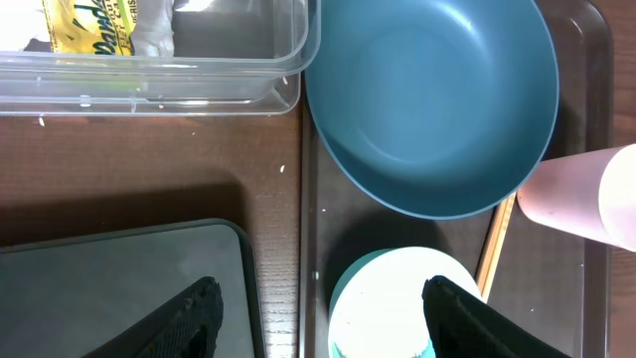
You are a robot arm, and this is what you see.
In the left-right direction, how far is the black tray at x=551, y=287 from the fingers?
(A) 225 millimetres to the left
(B) 225 millimetres to the right
(B) 225 millimetres to the right
So how far away from us is the black tray at x=551, y=287 in this picture?
(A) 512 millimetres
(B) 311 millimetres
(B) 311 millimetres
